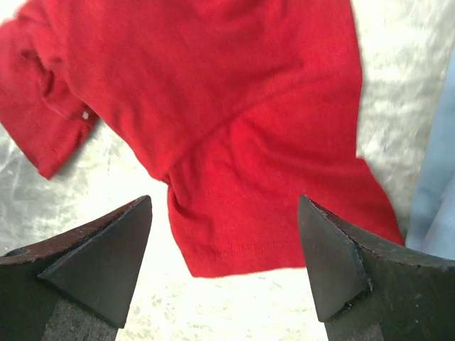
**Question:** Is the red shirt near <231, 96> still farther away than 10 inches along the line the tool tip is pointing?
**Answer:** No

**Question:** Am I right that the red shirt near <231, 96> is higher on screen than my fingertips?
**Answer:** Yes

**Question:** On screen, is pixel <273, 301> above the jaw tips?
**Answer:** No

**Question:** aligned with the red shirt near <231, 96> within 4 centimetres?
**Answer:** Yes

